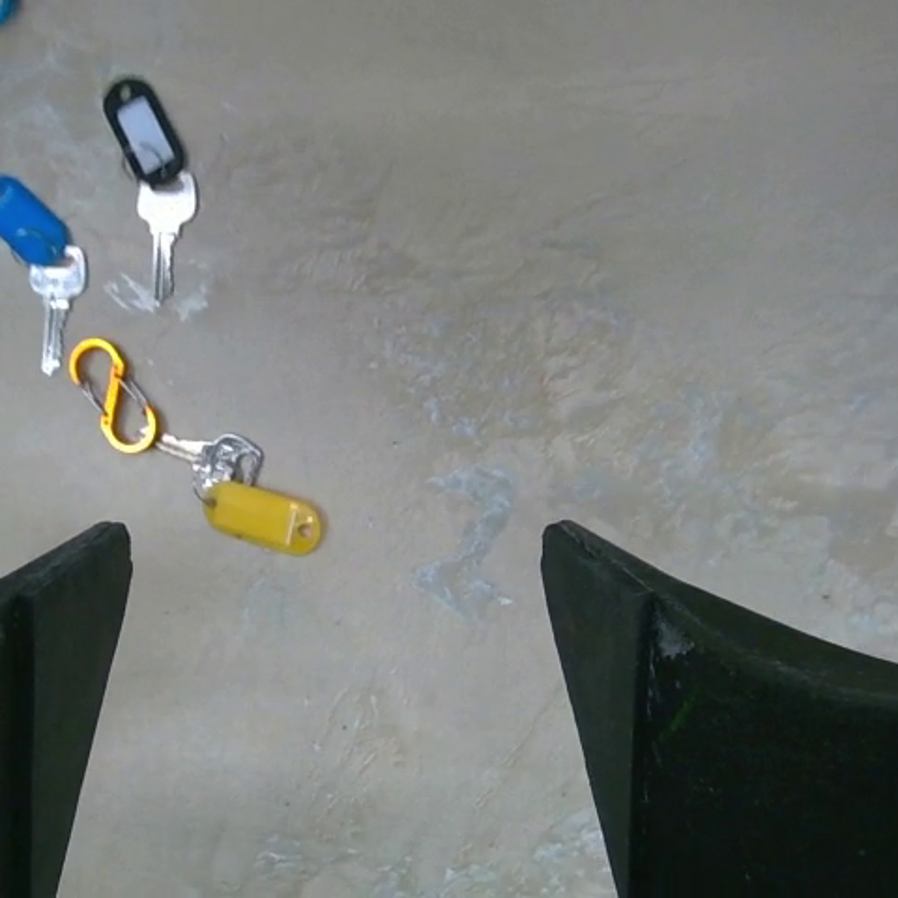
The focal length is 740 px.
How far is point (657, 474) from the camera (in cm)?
26.5
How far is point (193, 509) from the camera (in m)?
0.30
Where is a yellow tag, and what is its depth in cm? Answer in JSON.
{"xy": [279, 522], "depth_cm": 28.7}
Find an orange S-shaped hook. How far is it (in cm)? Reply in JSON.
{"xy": [122, 382], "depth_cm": 29.8}
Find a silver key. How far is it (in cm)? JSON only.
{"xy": [167, 206], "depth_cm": 29.7}
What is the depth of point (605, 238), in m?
0.27
